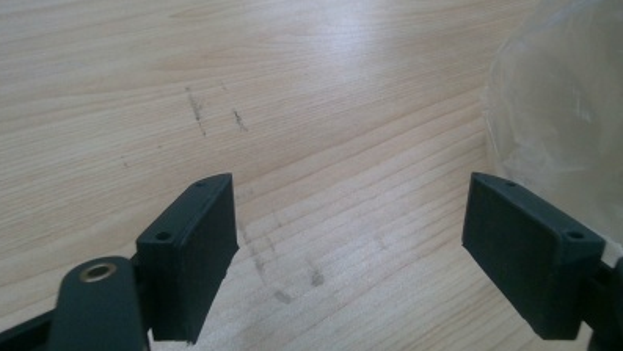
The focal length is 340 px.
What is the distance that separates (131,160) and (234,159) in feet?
0.177

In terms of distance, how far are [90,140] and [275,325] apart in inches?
5.55

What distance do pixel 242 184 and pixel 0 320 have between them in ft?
0.359

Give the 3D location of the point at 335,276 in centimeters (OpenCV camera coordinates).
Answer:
(1.0, 4.5, 15.1)

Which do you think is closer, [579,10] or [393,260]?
[579,10]

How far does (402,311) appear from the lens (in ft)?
0.474

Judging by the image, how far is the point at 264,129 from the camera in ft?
0.641

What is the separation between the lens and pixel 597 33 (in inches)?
4.20

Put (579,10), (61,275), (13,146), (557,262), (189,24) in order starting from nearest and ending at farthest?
(557,262), (579,10), (61,275), (13,146), (189,24)

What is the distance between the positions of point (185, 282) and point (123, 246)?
104 millimetres

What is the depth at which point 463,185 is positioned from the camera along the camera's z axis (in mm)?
181

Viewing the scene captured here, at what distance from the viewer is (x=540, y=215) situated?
0.244 feet

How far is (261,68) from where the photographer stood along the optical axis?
0.736ft

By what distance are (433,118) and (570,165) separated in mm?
92

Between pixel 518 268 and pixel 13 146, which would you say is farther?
pixel 13 146

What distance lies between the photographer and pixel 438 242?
0.533 feet

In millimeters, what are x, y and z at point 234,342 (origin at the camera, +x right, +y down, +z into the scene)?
(-31, 66, 135)

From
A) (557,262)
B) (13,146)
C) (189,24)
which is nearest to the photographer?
(557,262)

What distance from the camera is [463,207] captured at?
0.174 meters

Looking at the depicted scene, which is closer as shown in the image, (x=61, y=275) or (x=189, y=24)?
(x=61, y=275)

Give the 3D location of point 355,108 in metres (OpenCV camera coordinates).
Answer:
(0.027, -0.041, 0.208)

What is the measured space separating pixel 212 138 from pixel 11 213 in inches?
3.88

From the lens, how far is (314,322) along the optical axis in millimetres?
141
